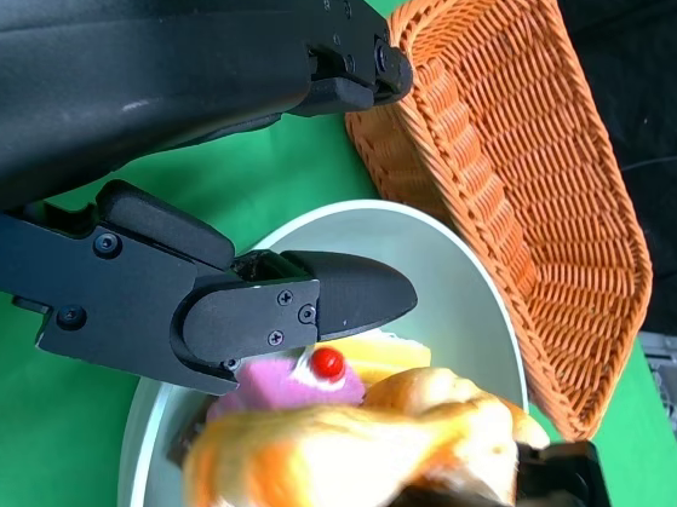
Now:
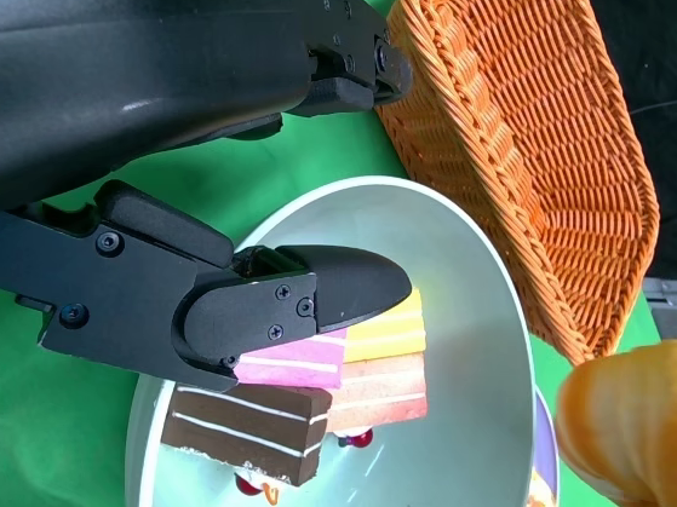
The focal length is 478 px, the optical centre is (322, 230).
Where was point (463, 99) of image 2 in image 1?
[442, 154]
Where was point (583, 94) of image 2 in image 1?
[573, 150]
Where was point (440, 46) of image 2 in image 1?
[420, 101]
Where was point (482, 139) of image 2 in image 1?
[462, 194]
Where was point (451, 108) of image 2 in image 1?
[429, 161]
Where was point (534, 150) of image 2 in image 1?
[525, 202]
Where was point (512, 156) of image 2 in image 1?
[503, 208]
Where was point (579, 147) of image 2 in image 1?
[570, 201]
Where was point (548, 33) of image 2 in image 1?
[537, 88]
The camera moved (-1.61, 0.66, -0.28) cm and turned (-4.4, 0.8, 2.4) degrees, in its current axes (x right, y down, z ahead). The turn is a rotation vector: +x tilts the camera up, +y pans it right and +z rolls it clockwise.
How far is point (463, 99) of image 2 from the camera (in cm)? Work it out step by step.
Same point in image 1: (442, 154)
Lens distortion: small
Corrected for the turn = (442, 154) rotated by (4.4, -0.8, -2.4) degrees = (433, 111)
Parallax in x = 433 - 463 = -30 px
Pixels from centre = 433 - 322 = 111 px
Depth = (focal length * move right - pixels from centre * move ahead) / parallax = (478 * (-1.61) - 111 * (-0.28)) / (-30) = (-769.58 - (-31.08)) / (-30) = -738.5 / (-30) = 24.6 cm
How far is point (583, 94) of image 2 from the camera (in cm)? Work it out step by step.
Same point in image 1: (573, 150)
Lens distortion: small
Corrected for the turn = (573, 150) rotated by (4.4, -0.8, -2.4) degrees = (564, 102)
Parallax in x = 564 - 583 = -19 px
Pixels from centre = 564 - 322 = 242 px
Depth = (focal length * move right - pixels from centre * move ahead) / parallax = (478 * (-1.61) - 242 * (-0.28)) / (-19) = (-769.58 - (-67.76)) / (-19) = -701.82 / (-19) = 36.9 cm
